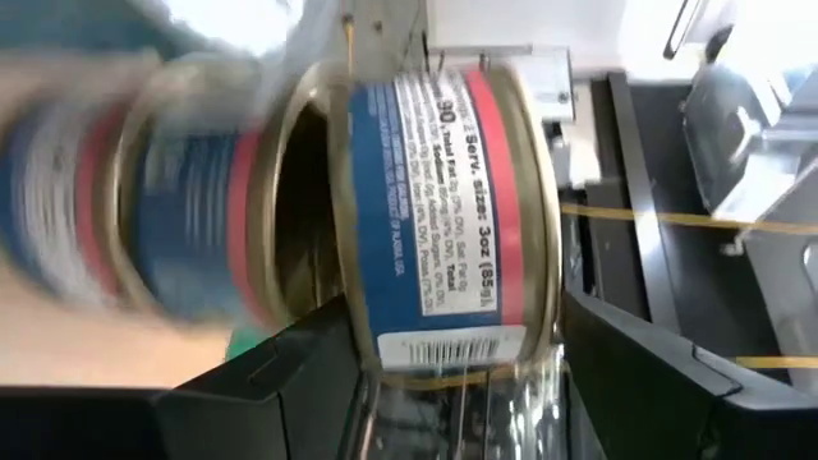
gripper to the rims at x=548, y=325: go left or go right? right
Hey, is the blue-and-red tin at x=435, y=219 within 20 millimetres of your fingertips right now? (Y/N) N
